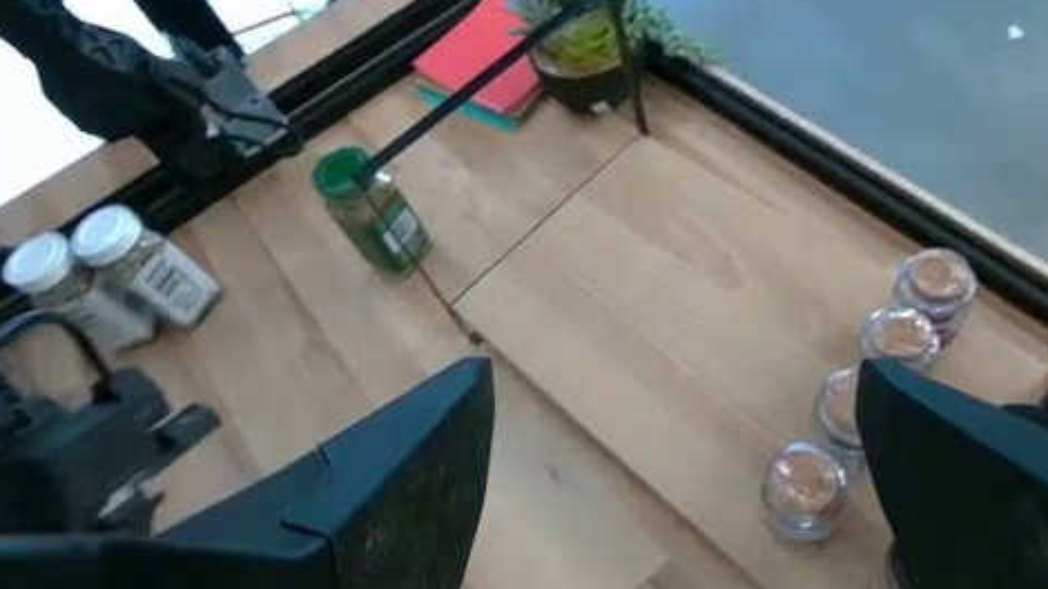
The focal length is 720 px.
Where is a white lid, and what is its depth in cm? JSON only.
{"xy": [110, 230], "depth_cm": 51.8}
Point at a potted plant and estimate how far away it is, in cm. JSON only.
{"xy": [580, 56], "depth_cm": 58.8}
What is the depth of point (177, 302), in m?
0.565
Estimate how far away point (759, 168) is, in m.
0.576
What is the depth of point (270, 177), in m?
0.679
